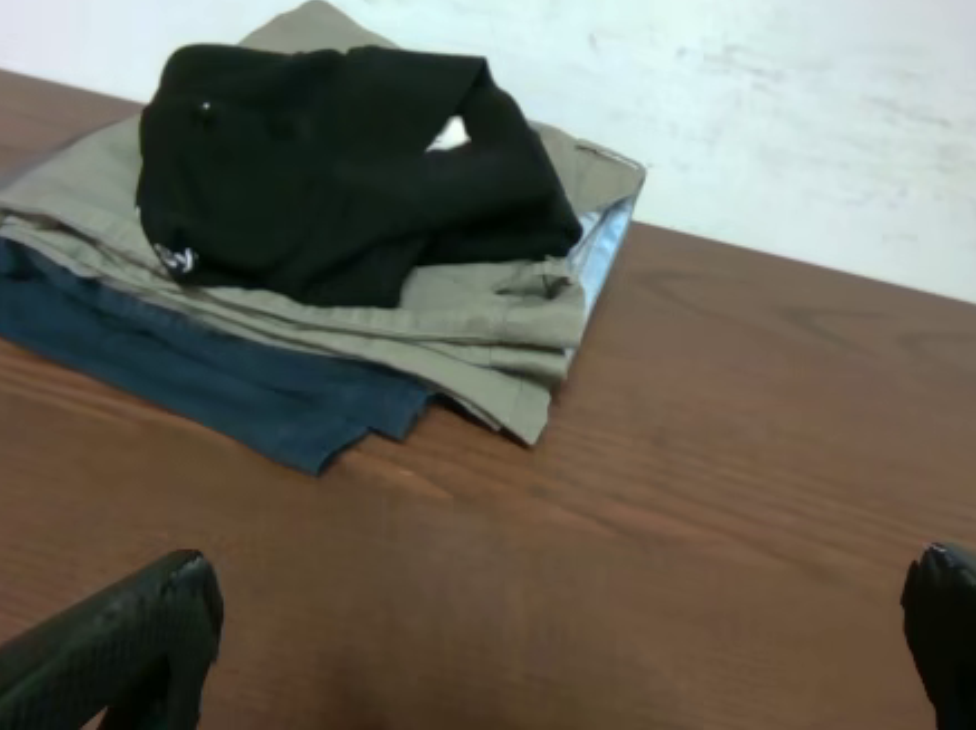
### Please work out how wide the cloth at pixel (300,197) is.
7.8 inches

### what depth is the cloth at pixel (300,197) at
13.0 inches

